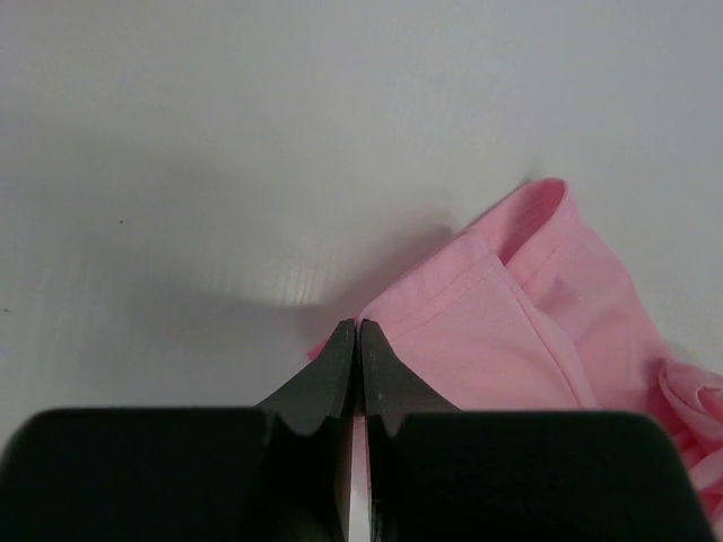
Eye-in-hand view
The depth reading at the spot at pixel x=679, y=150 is 23.7 cm.
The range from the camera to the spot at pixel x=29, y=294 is 14.1 cm.
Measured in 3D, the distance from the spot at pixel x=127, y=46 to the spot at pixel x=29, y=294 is 9.0 cm.
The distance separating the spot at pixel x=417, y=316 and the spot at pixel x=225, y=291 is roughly 7.3 cm.
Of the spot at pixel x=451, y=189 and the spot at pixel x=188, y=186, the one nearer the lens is the spot at pixel x=188, y=186.
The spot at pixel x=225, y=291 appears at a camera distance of 16.0 cm.
